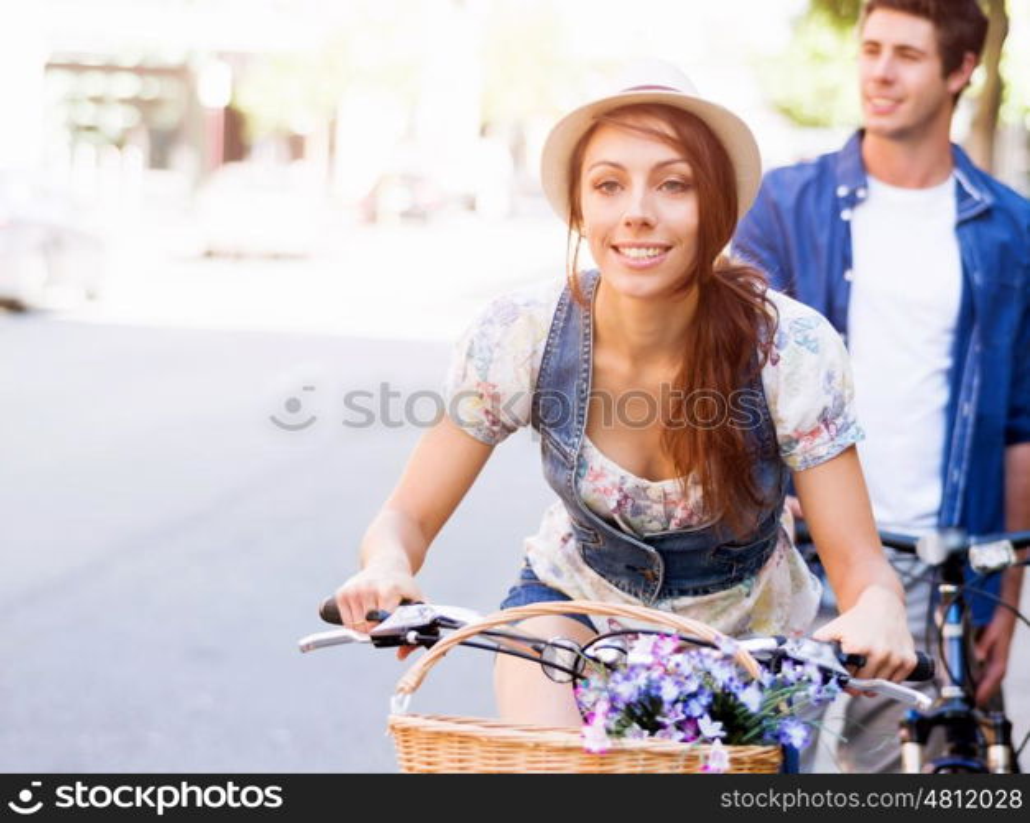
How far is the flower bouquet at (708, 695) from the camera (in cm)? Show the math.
Edges: (577, 685), (814, 726)
Physical size ≈ 29.3 cm
Apparent size = √((814 - 577)² + (726 - 685)²) = 241 px
Focal length ≈ 3420 px
Distance = focal length · physical size / apparent size = 3420 · 29.3 / 241 = 415.8 cm
